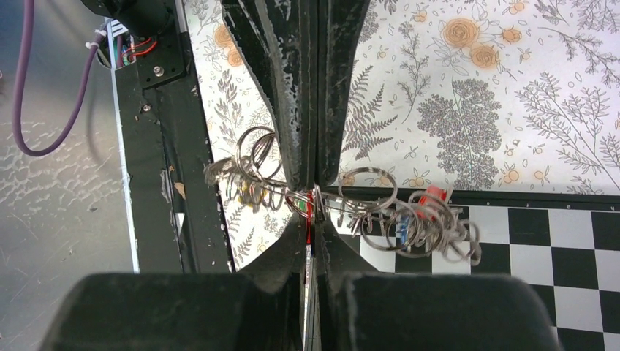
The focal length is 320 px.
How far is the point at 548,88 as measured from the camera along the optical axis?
0.34 metres

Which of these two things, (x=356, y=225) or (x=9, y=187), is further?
(x=9, y=187)

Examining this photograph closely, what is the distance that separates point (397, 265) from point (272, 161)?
7.29 inches

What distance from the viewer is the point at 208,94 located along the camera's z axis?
16.74 inches

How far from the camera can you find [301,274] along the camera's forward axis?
0.260 feet

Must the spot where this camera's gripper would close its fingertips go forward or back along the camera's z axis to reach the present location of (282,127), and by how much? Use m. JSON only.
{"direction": "back", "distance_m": 0.056}

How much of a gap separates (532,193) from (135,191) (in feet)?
1.51

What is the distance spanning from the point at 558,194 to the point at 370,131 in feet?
0.65

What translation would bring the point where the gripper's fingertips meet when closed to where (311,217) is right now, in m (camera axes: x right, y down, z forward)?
(0.000, -0.002, -0.019)

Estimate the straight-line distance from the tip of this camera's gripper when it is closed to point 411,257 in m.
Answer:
0.20

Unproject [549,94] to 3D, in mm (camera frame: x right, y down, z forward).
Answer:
(257, -92, 340)

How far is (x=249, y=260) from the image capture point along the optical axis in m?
0.37

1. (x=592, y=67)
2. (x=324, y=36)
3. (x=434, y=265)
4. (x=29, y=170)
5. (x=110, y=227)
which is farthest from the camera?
(x=29, y=170)

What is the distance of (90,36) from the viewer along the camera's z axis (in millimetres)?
488

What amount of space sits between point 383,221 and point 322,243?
0.771 ft

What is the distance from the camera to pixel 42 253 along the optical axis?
425 mm

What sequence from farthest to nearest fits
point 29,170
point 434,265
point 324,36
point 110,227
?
point 29,170 > point 110,227 > point 434,265 > point 324,36

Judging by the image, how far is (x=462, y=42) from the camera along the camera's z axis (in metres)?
0.37

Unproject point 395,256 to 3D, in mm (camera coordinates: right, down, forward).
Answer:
(83, 78, 320)

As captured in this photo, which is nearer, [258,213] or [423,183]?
[423,183]

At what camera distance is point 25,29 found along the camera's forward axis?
312 millimetres

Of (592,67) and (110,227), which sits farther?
(110,227)

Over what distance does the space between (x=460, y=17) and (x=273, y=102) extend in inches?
14.45

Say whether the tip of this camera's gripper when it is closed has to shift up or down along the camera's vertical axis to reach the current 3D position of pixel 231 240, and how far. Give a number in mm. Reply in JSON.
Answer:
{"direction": "down", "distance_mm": 55}

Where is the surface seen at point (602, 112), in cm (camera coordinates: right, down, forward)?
(30.2, -6.9, 32.6)

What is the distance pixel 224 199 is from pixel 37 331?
0.30 meters

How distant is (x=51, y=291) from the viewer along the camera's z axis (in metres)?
0.41
